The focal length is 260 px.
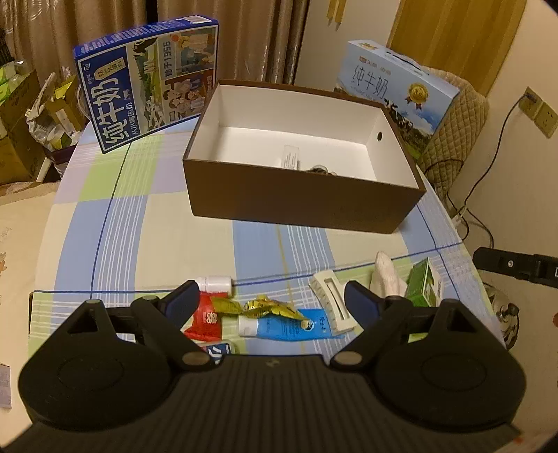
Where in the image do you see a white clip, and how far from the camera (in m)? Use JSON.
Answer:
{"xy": [331, 303], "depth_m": 0.312}

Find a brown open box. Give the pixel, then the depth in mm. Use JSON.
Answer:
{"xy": [300, 202], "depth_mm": 363}

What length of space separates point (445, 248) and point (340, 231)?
229 millimetres

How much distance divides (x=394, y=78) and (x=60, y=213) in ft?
2.390

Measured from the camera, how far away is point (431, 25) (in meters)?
0.451

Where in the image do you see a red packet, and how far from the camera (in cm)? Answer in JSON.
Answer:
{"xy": [206, 319], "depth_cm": 29.1}

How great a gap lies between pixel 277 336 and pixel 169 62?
49.9 cm

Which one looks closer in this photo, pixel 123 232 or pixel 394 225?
pixel 123 232

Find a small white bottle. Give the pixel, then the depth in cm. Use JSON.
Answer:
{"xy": [215, 283], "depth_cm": 32.2}

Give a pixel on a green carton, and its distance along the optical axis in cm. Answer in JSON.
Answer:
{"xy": [424, 282], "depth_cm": 29.9}

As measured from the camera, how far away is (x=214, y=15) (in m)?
0.987

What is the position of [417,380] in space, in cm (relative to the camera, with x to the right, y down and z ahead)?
(3.4, 3.8, 4.6)

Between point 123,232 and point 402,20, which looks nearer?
point 123,232

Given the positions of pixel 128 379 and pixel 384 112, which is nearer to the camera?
pixel 128 379

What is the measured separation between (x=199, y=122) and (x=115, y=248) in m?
0.230

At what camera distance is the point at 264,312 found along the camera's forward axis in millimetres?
286

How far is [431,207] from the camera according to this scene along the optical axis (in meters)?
0.485

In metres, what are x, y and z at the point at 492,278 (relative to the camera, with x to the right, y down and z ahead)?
(0.793, 0.206, 0.671)

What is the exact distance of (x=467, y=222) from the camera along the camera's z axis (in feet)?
2.776

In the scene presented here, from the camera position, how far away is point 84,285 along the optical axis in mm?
303

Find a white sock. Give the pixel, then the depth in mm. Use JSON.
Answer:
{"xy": [385, 275], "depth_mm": 299}

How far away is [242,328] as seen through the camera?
0.290m

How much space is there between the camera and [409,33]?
484 millimetres
